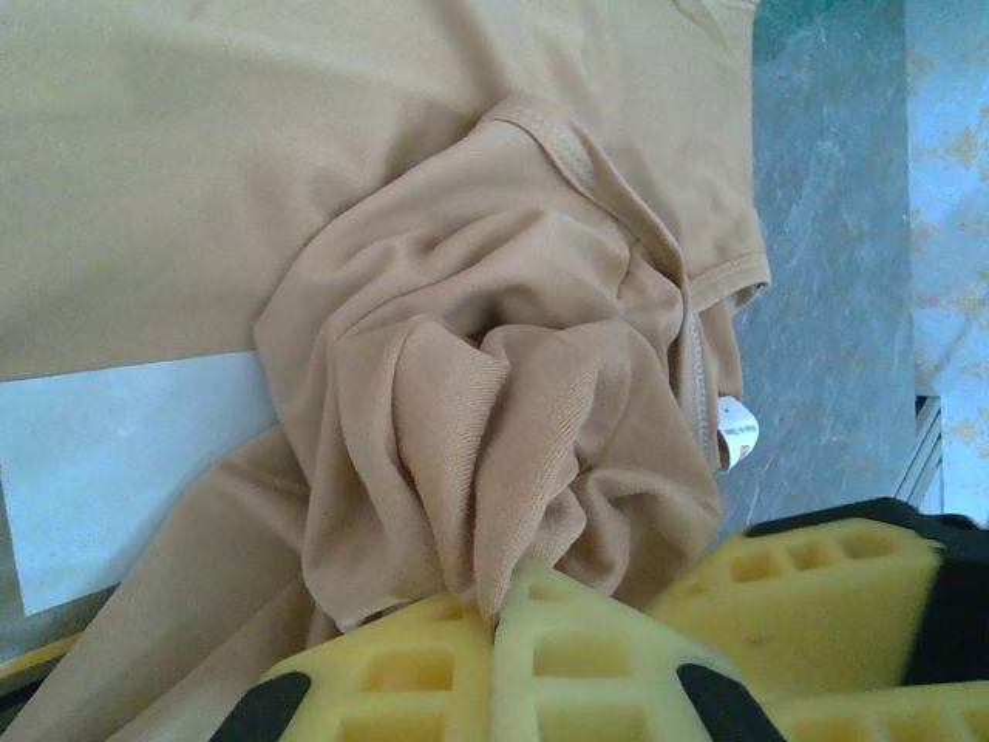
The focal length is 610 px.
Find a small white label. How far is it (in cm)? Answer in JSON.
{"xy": [736, 424], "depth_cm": 24.7}
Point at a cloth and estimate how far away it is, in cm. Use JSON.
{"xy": [224, 166], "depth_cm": 12.4}
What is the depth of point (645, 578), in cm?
14.1
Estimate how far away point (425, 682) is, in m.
0.070
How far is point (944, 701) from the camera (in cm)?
9.3
